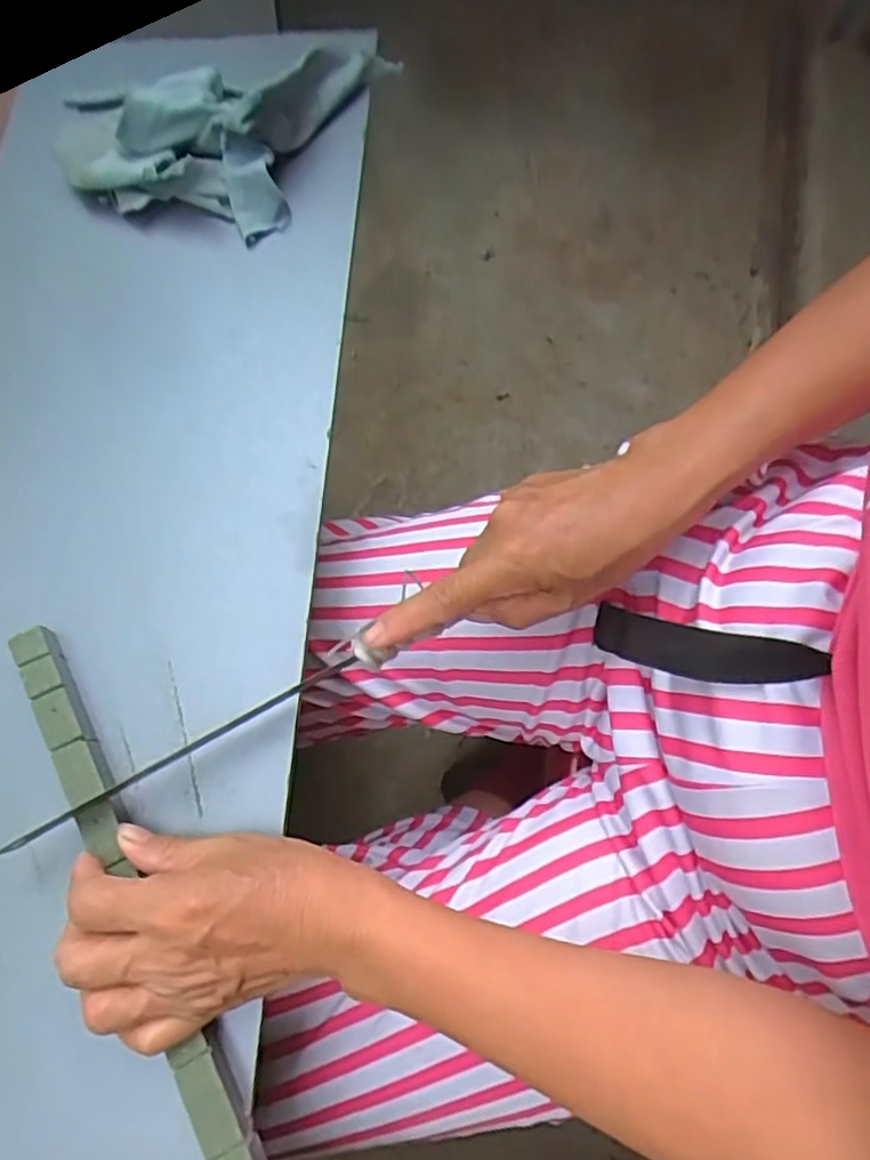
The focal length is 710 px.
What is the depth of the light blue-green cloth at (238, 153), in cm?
43.2
